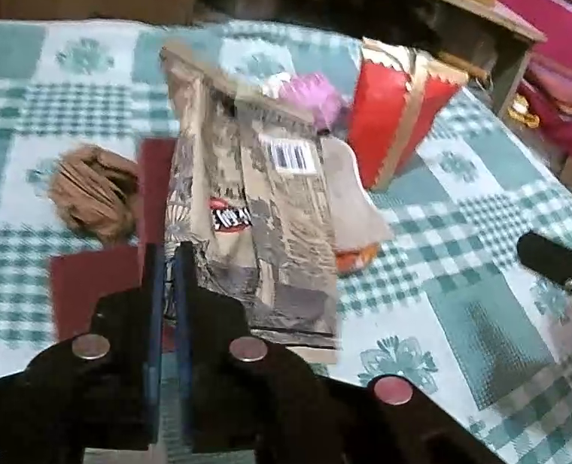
Prompt: For this image, determine the depth of the surface at (269, 314). In centimeters, please.
Response: 13.7 cm

Prompt: what is distance of the surface at (334, 71) to the camera
In centimeters, please.
Response: 46.0 cm

Prompt: How much more distant from the viewpoint is the surface at (49, 93) than the surface at (270, 135) in centimeters?
Response: 12.8 cm

Prompt: The surface at (162, 15) is how far from the camera in centimeters?
Response: 63.0 cm

Prompt: camera to the surface at (464, 40) distance pls
In centimeters, please.
Response: 94.6 cm

Prompt: Checking: how far is the surface at (34, 301) from my camera right now in centimeters?
Response: 18.8 cm

Prompt: Estimate the true distance between the surface at (162, 15) and the surface at (334, 71). In centimeters, please.
Response: 33.2 cm

